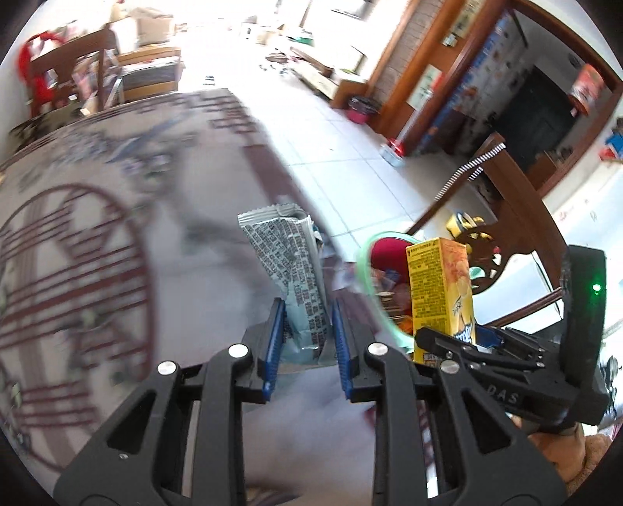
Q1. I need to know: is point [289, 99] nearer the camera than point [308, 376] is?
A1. No

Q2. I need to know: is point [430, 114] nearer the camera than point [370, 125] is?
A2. Yes

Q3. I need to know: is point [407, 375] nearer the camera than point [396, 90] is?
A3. Yes

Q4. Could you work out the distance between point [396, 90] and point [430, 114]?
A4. 0.41 metres

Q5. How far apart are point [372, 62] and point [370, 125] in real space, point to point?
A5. 0.77 metres

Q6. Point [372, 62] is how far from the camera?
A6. 1.98 metres

